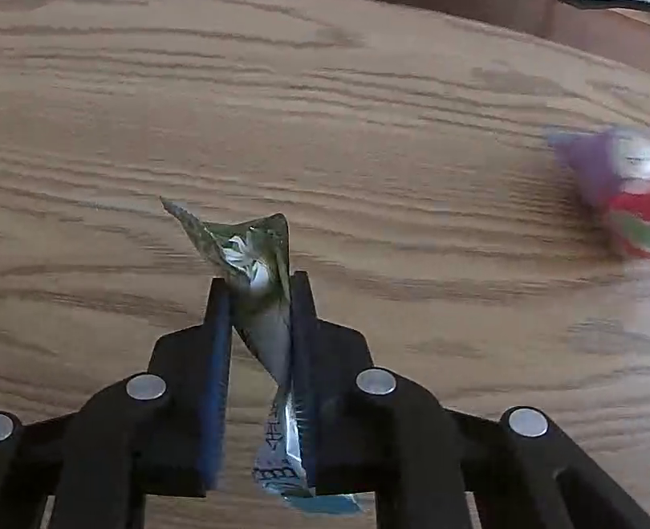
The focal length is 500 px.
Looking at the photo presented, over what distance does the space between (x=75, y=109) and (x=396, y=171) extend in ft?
0.46

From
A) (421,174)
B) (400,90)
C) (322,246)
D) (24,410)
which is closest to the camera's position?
(24,410)

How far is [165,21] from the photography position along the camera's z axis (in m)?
0.22

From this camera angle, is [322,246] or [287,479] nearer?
[287,479]

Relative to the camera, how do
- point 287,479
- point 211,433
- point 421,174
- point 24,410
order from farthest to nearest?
point 421,174 → point 24,410 → point 287,479 → point 211,433

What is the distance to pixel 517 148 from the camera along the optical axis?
0.22 meters

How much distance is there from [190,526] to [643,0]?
1021 mm

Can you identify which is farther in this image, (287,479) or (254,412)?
(254,412)

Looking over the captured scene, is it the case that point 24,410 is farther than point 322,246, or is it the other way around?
point 322,246

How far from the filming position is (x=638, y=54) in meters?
0.89

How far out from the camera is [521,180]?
0.693ft

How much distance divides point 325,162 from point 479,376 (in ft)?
0.33

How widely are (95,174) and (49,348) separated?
0.07 m

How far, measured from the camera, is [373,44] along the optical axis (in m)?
0.24

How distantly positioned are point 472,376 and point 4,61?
249mm

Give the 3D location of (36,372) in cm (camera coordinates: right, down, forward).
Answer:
(-8.7, 3.8, 13.3)

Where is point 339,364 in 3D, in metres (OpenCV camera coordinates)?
(0.003, 0.019, 0.090)

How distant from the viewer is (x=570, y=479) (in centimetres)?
6.3

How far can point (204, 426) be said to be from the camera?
0.241 ft

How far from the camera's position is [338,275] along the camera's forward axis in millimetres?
172

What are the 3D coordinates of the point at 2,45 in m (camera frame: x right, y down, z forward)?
(-0.164, -0.107, 0.194)

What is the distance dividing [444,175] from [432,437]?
0.15 m

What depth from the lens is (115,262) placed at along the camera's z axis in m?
0.16
